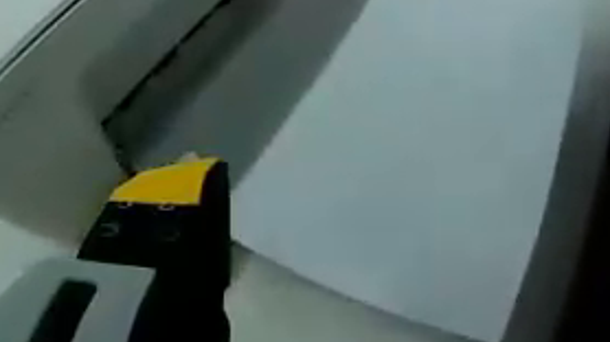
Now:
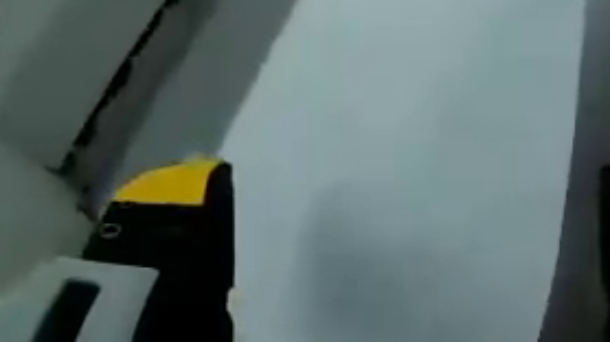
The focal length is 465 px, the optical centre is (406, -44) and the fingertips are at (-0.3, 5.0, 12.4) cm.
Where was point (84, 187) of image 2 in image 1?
[119, 144]
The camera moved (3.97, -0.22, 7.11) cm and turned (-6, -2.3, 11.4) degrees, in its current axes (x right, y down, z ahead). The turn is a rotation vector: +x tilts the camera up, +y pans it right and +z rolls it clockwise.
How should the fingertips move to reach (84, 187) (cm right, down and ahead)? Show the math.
In image 1: (119, 144)
Lens distortion: too large to triangulate
Estimated depth ≈ 22.1 cm
Right of the camera ≈ -21.2 cm
Down from the camera ≈ 15.2 cm
Offset = (right, down, depth) − fingertips = (-21.2, 15.2, 22.1) − (-0.3, 5.0, 12.4) = (-20.9, 10.2, 9.7) cm
Between the fingers? no
